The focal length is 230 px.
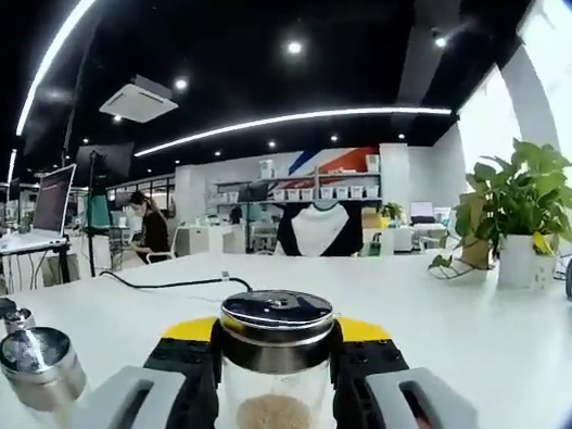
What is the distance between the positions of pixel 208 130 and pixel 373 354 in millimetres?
4450

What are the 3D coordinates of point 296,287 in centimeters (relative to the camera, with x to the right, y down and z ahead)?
(2.8, 18.5, 56.2)

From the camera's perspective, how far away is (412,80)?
2.58 m

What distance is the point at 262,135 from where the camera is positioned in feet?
16.37

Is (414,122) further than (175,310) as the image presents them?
Yes

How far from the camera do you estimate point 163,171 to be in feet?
17.23

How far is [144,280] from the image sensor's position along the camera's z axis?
0.56 meters

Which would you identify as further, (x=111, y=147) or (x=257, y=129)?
(x=257, y=129)

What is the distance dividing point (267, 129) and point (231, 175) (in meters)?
1.43

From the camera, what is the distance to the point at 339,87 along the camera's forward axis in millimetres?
3181

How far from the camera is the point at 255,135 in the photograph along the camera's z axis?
497.6 cm

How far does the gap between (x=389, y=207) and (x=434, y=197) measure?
2316 millimetres

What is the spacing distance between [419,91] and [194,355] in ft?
13.29

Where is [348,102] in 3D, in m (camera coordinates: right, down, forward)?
(1.136, -1.991, 3.636)

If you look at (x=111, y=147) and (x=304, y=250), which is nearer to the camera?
(x=304, y=250)

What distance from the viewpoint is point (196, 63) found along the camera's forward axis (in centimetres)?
240.5

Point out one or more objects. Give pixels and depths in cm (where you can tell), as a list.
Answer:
- potted plant [516,217]
- upright seasoning bottle [277,386]: 7.8 cm
- white counter [453,326]: 26.6 cm

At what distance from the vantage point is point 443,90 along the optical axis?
2.66 meters
